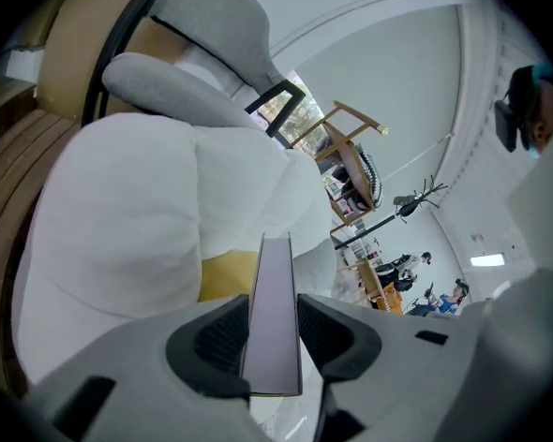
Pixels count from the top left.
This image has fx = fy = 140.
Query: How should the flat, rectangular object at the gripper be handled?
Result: It should be held gently but securely by its long sides, so that it neither bends nor slips.
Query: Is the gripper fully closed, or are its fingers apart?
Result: Its fingers are apart.
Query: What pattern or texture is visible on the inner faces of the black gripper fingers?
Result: The inner faces of the black gripper fingers have a ribbed texture of fine parallel ridges.
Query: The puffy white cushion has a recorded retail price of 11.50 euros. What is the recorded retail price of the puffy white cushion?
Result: The recorded retail price of the puffy white cushion is 11.50 euros.
Query: Depth estimate for pixel 404,230, please.
Result: about 303.7 cm
Query: Distance between pixel 396,156 and the spot at 275,296 please
Result: about 202.8 cm
Query: Let me know the depth of pixel 216,272.
Result: about 31.5 cm
